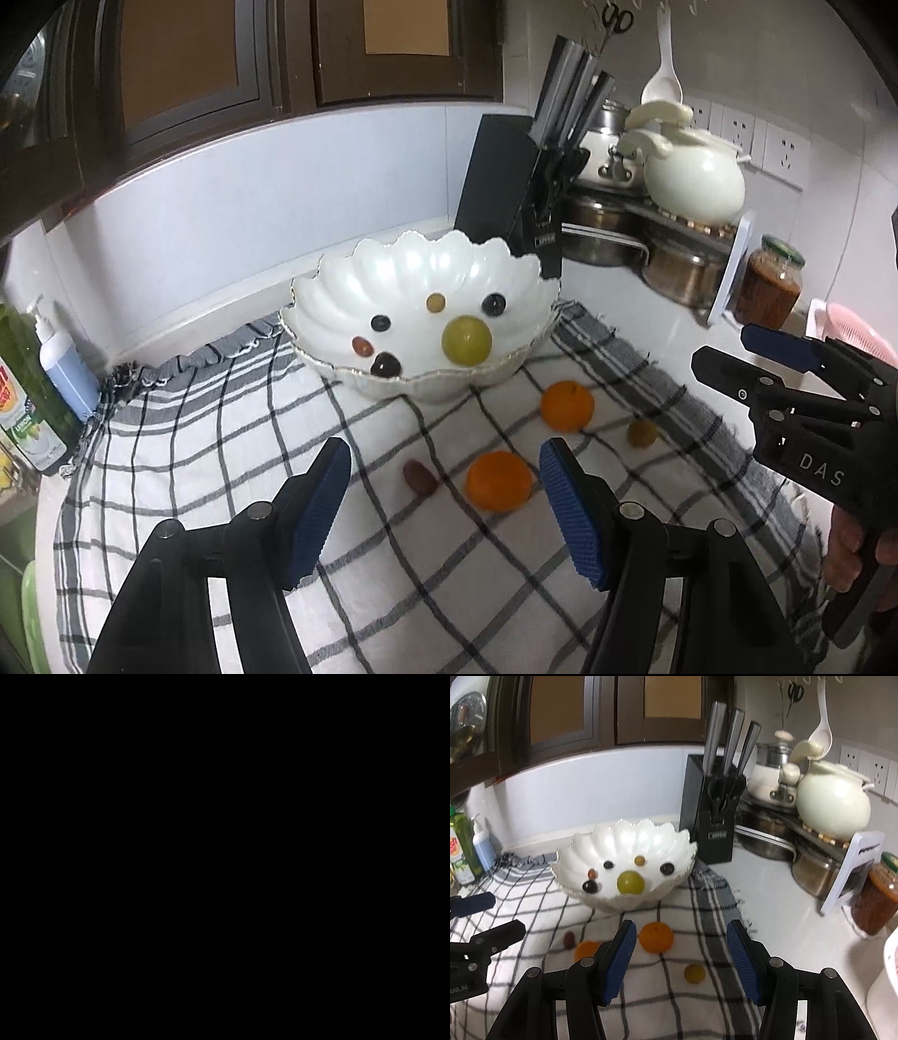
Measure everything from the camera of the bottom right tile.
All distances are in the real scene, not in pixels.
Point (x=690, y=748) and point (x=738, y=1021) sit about 57.8 cm from each other.
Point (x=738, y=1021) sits 15.6 cm from the camera.
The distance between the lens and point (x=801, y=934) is 25.7 cm.
